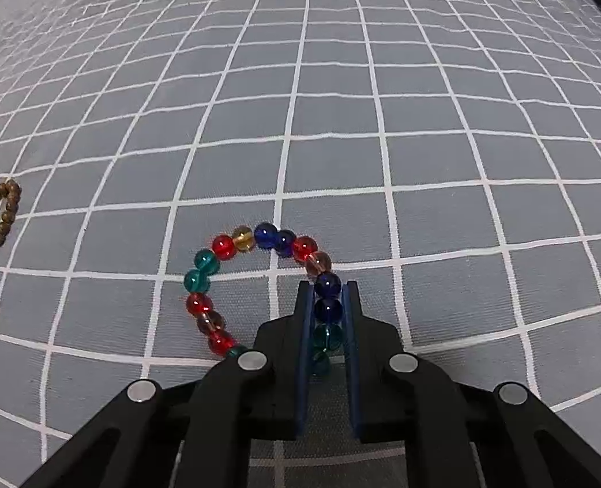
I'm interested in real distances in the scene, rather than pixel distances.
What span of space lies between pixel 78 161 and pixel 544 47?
0.381m

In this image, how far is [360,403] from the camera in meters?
0.066

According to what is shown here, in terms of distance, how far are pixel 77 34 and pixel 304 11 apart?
0.257 meters

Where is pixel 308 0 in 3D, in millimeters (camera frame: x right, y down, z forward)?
(3, -227, 277)

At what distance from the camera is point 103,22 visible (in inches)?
11.44

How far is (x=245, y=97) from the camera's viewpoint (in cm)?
19.7

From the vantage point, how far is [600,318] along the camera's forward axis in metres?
0.114

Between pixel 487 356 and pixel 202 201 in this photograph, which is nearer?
pixel 487 356

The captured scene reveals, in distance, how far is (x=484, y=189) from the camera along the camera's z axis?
0.153 m

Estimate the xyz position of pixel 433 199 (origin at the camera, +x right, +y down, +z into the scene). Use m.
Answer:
(0.060, -0.019, 0.152)

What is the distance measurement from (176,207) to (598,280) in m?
0.203

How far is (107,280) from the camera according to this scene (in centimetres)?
14.1

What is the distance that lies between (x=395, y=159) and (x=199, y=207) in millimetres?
96

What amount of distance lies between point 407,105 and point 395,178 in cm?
5.9

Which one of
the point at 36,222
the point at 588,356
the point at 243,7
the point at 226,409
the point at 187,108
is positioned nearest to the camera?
the point at 226,409

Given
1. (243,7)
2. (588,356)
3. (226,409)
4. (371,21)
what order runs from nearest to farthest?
1. (226,409)
2. (588,356)
3. (371,21)
4. (243,7)

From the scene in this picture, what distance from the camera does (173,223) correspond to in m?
0.154

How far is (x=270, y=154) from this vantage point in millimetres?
171

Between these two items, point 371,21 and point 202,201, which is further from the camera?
point 371,21

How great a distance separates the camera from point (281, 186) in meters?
0.160

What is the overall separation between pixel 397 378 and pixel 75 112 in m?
0.261

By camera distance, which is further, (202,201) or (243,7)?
(243,7)

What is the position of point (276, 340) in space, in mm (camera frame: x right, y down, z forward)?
(-6, 24, 86)
